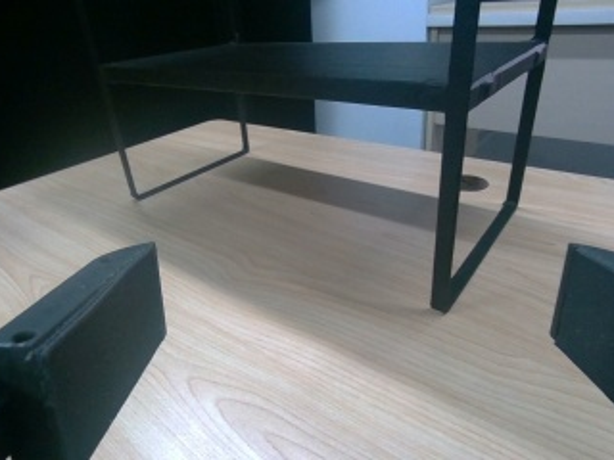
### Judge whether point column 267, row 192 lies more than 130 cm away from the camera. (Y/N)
N

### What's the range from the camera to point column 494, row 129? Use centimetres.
162.0 cm

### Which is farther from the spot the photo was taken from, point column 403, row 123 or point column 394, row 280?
Point column 403, row 123

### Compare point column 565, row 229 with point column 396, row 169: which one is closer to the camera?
Point column 565, row 229

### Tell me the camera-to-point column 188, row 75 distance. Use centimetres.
46.5 cm

